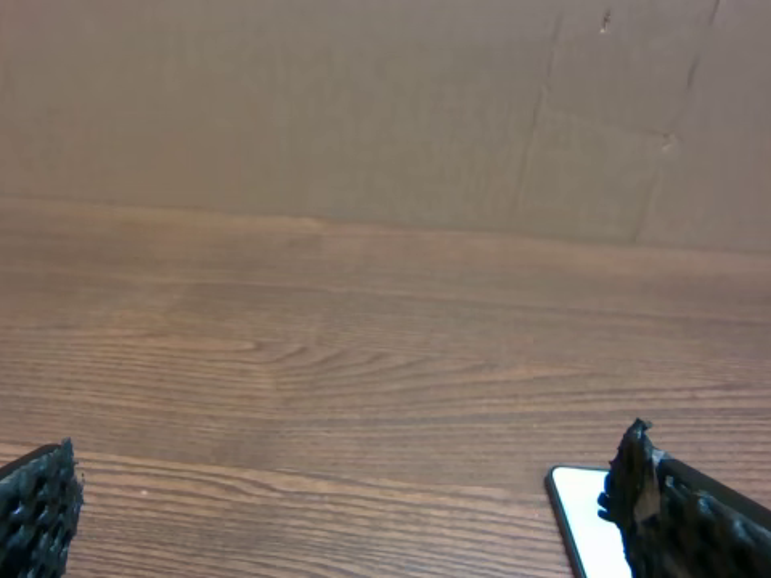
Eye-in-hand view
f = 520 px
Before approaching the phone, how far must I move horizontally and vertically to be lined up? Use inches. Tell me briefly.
Approximately 5.5 inches to the right and 6.2 inches down.

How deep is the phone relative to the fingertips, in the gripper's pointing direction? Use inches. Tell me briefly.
Something like 5.7 inches.

